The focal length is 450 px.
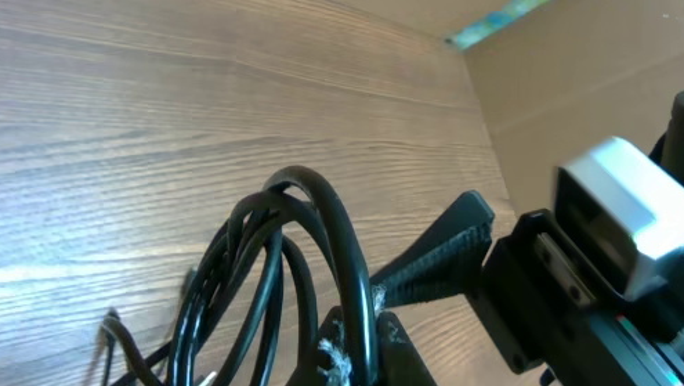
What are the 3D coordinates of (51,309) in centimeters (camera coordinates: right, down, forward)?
(-23.2, 9.3, 37.7)

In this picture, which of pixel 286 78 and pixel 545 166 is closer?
pixel 286 78

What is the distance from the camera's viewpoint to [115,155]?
1.452 feet

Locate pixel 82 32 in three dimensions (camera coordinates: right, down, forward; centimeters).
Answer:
(-25.9, -16.0, 45.4)

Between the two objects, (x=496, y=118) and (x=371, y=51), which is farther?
(x=496, y=118)

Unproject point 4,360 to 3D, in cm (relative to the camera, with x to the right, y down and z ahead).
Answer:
(-24.7, 12.2, 35.0)

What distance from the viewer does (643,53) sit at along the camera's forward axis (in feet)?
2.536

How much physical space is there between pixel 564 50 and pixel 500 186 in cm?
30.8

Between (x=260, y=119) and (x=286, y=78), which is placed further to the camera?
(x=286, y=78)

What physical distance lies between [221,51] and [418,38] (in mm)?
486

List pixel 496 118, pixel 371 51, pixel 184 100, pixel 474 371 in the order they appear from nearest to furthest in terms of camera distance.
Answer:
pixel 184 100
pixel 474 371
pixel 371 51
pixel 496 118

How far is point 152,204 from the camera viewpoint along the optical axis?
17.86 inches

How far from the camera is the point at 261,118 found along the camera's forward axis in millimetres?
576

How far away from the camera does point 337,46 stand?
723 mm

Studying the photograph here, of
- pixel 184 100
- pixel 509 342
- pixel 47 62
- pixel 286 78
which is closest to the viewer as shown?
pixel 509 342

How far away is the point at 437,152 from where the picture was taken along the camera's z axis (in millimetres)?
829

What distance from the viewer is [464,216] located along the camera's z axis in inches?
8.26

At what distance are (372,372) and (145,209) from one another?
42.2cm

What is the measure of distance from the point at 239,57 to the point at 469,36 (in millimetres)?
627

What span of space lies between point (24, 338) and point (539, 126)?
0.900 metres

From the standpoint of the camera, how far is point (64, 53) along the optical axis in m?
0.438

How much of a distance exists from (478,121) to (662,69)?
358mm

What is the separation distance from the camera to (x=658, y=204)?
13.1 centimetres
